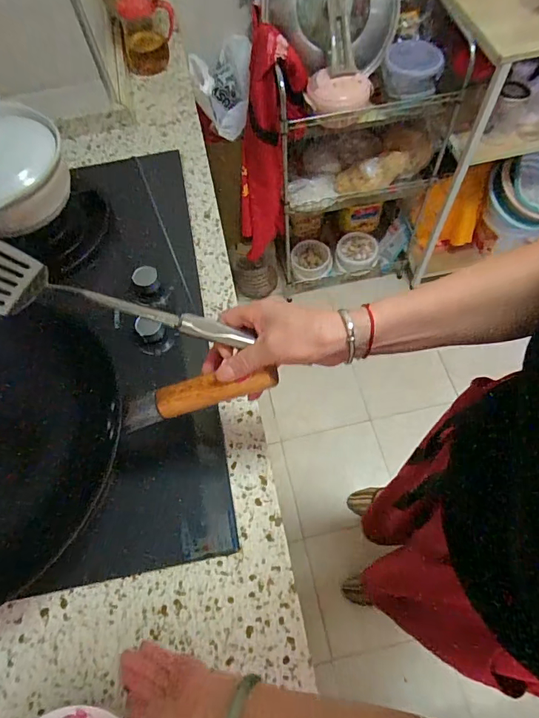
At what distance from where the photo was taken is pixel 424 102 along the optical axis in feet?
3.41

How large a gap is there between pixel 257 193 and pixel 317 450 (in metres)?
0.80

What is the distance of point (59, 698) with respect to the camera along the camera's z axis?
487 millimetres

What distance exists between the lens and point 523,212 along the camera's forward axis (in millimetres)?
1367

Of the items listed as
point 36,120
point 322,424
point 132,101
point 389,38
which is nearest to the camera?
point 36,120

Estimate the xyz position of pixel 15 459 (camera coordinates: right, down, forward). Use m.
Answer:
(-0.293, 0.116, 0.506)

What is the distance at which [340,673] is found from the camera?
1.11m

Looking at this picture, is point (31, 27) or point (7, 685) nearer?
point (7, 685)

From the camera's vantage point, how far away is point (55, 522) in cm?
50.4

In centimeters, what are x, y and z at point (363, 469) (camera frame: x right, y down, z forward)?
(30.4, 35.6, 140.9)

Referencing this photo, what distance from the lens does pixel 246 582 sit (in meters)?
0.53

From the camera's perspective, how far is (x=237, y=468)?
58.6 centimetres

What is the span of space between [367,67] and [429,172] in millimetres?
330

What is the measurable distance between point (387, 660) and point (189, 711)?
3.159 feet

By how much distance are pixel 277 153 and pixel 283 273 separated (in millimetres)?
494

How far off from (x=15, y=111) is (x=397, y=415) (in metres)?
1.22

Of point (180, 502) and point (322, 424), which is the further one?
point (322, 424)

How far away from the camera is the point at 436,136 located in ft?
4.03

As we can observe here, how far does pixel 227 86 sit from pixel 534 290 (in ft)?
3.38

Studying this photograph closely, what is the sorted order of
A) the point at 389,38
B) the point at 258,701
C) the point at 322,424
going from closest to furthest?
1. the point at 258,701
2. the point at 389,38
3. the point at 322,424

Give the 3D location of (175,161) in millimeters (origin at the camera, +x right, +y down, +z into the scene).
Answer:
(-185, -391, 867)

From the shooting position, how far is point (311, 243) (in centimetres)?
158.6
